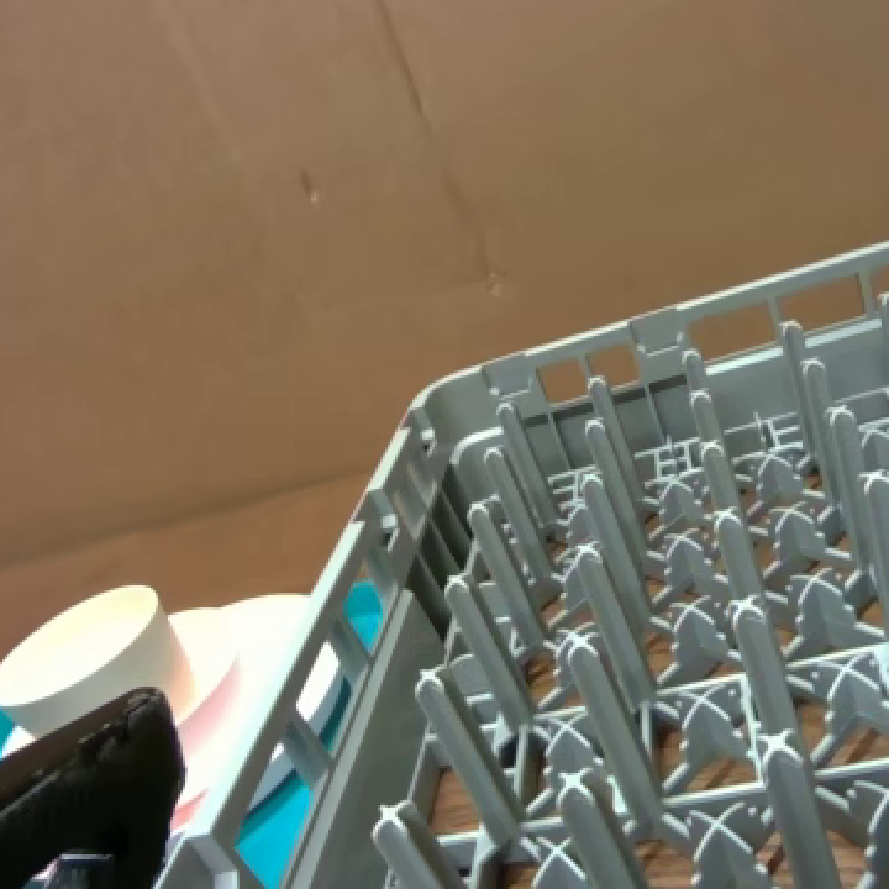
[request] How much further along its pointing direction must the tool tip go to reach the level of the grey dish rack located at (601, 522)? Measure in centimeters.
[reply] 24.6 cm
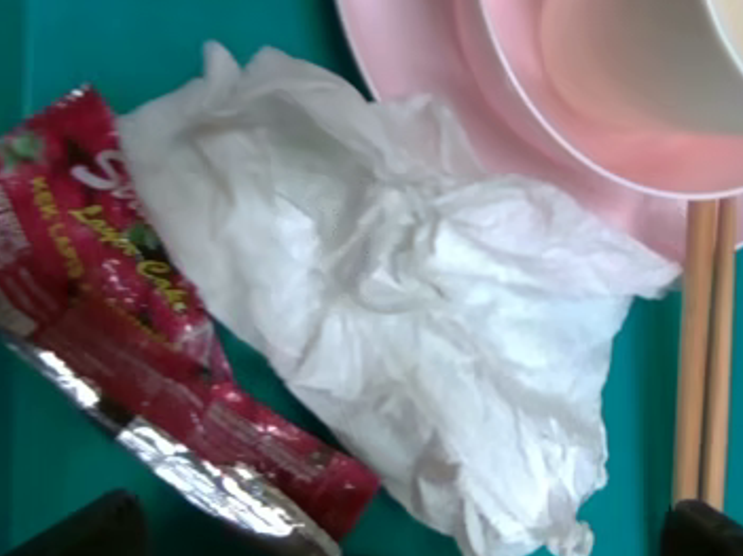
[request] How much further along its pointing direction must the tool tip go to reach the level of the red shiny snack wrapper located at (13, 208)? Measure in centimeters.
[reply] 7.6 cm
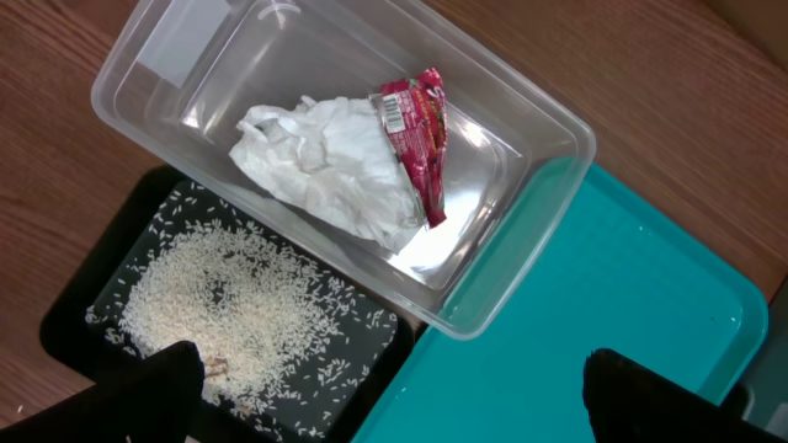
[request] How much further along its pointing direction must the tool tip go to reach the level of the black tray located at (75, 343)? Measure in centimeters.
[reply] 20.0 cm
